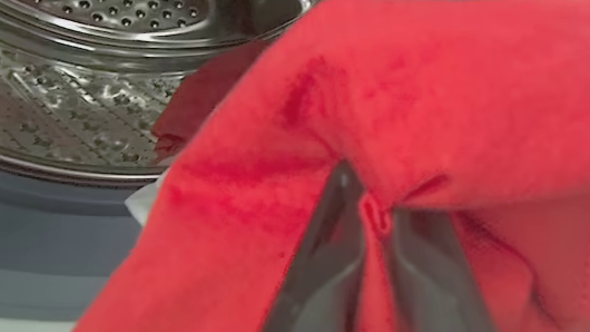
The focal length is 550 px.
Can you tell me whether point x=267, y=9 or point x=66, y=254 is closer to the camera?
point x=66, y=254
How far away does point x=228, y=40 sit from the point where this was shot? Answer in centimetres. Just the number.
62.5
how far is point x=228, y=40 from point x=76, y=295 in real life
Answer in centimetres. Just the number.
40.3
